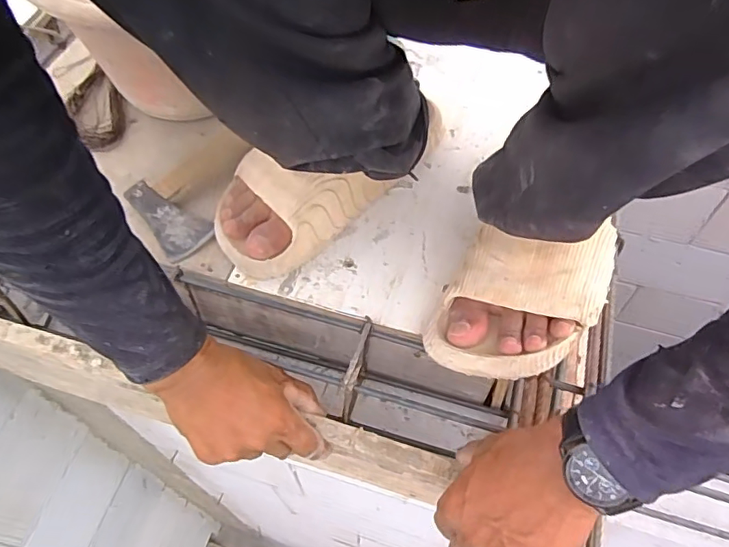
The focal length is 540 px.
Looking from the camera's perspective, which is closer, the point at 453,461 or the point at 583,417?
the point at 583,417

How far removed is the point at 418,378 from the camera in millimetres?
543

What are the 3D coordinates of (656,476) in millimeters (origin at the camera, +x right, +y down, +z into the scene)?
(154, 108, 273)

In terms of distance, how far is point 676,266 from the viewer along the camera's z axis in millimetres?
1550

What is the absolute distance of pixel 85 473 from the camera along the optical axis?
98.2cm

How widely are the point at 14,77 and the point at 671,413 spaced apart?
1.198 ft

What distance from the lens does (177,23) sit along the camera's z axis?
11.74 inches

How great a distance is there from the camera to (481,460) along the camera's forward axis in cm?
35.6

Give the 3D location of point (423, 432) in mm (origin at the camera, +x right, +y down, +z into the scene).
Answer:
(60, 166, 539)

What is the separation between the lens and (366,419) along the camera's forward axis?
542 millimetres

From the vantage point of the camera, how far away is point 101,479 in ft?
3.400

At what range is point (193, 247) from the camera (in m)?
0.536

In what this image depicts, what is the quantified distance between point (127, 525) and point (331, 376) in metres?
0.924

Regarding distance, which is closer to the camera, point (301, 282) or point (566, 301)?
point (566, 301)

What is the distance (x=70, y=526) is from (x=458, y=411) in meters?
0.854

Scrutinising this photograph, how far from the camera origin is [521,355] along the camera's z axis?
0.420m

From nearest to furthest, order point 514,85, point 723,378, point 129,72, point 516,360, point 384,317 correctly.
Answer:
1. point 723,378
2. point 516,360
3. point 384,317
4. point 129,72
5. point 514,85

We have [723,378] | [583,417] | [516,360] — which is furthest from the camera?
[516,360]

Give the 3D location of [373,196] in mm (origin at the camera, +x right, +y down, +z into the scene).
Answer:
(10, -78, 574)

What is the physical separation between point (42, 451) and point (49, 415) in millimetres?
62

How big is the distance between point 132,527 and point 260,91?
1.192 m

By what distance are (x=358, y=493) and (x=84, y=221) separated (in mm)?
563
